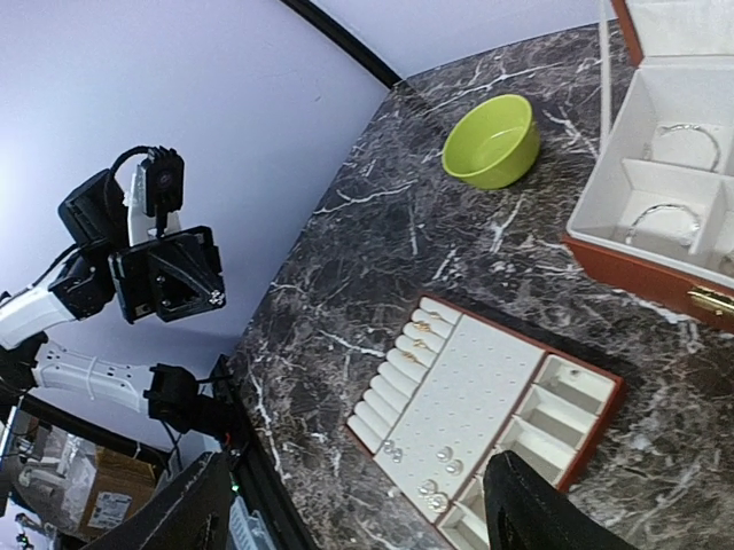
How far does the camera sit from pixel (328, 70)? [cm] 77.9 cm.
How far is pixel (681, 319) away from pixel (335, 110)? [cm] 76.8 cm.
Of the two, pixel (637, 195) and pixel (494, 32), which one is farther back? Pixel (494, 32).
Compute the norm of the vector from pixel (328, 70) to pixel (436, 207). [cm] 50.7 cm.
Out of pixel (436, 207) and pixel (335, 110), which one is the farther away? Pixel (335, 110).
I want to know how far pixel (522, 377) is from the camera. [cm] 25.0 cm.
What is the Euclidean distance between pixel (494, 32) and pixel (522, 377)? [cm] 56.6 cm.
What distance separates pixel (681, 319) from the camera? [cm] 19.4 cm.
